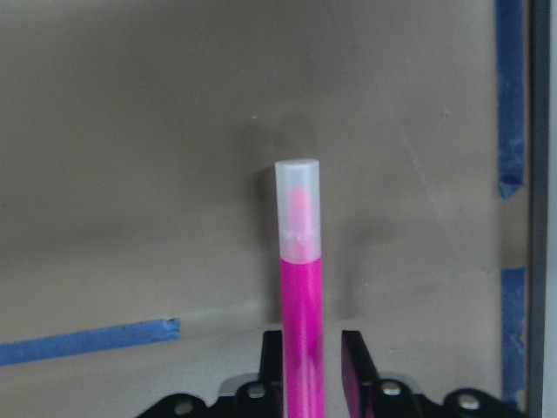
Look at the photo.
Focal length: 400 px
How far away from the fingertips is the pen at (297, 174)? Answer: 7.2 centimeters
